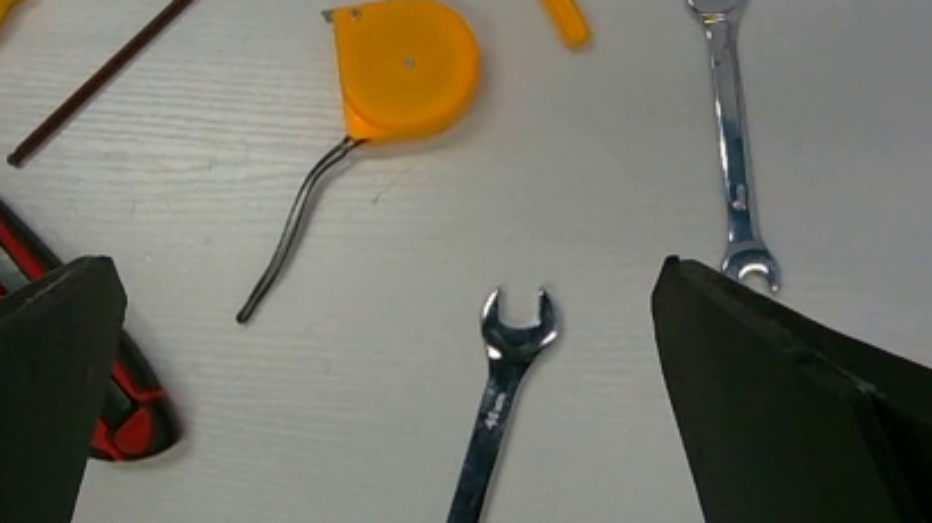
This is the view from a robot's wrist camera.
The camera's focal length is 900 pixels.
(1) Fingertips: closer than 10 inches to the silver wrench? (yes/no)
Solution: Yes
